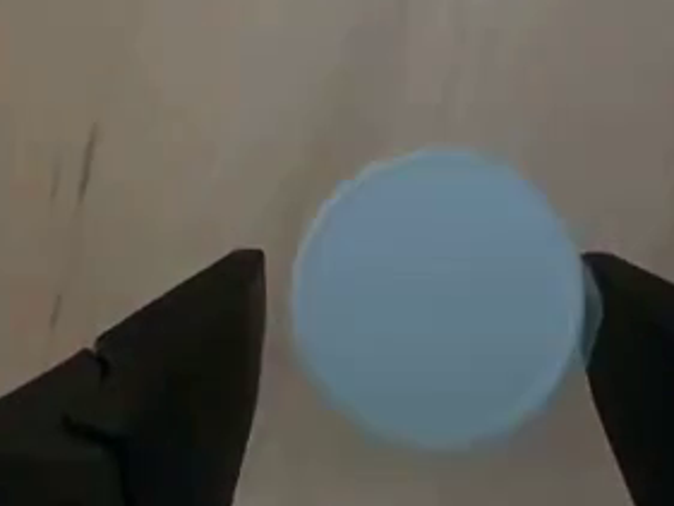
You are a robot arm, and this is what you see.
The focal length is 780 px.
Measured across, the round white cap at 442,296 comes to 1 in.
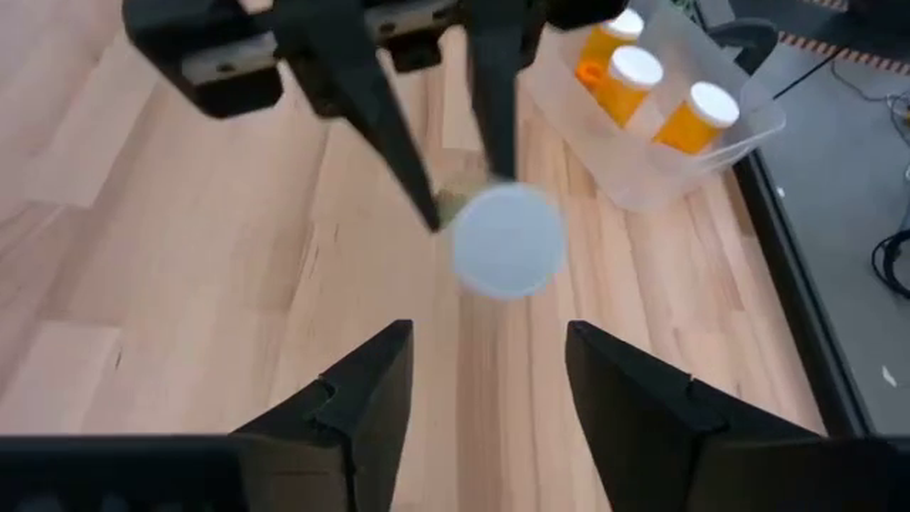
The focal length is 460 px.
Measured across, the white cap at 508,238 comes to 1 in.
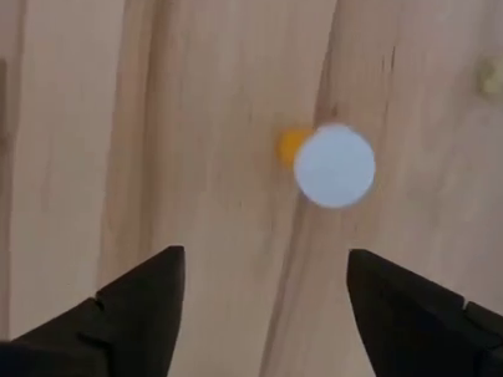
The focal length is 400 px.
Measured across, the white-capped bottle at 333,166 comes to 1 in.
